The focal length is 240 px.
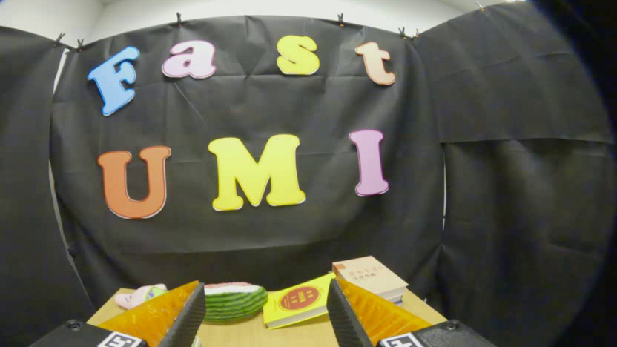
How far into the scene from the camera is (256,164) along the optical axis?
875 mm

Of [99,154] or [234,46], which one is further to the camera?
[234,46]

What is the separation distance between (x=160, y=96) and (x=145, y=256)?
75.0cm

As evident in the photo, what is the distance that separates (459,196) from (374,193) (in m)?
0.474

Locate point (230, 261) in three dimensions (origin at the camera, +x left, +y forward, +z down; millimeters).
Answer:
(288, 815, 382)

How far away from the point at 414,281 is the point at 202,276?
39.93 inches

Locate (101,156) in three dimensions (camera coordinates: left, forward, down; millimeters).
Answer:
(822, 697, -101)

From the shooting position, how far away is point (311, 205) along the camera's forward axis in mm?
913

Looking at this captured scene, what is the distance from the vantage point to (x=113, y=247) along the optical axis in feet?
2.231

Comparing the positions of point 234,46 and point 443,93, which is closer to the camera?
point 234,46

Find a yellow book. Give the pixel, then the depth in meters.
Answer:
[298,300], 0.639 meters

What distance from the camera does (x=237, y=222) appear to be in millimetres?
837

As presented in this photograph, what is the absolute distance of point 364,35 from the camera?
3.477 feet

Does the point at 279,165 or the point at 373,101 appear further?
the point at 373,101

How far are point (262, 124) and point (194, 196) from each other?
0.409 m

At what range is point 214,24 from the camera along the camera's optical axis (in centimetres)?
83.7

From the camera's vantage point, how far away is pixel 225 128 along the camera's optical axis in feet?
2.807

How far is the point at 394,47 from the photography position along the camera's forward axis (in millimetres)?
1094
